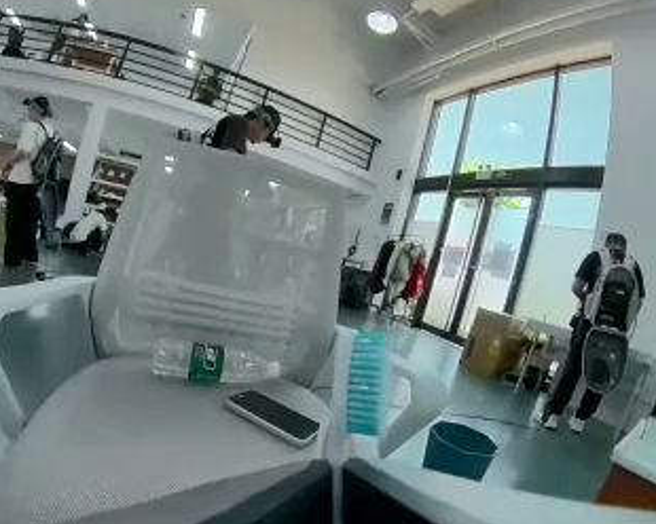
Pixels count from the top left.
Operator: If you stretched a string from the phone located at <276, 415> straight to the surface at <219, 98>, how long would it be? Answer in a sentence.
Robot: The straight-line distance between the phone located at <276, 415> and the surface at <219, 98> is 5.831 meters.
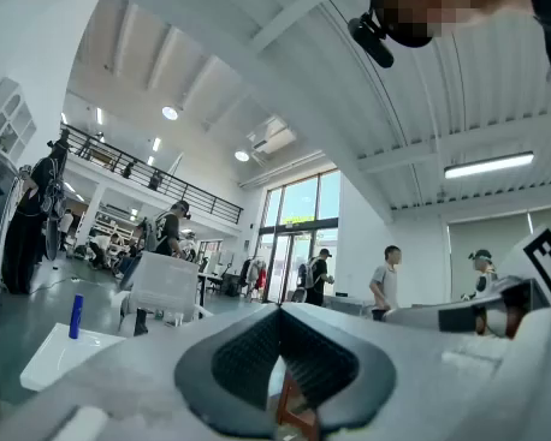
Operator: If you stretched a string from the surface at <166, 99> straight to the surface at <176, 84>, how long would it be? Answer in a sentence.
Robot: The straight-line distance between the surface at <166, 99> and the surface at <176, 84> is 0.874 meters.
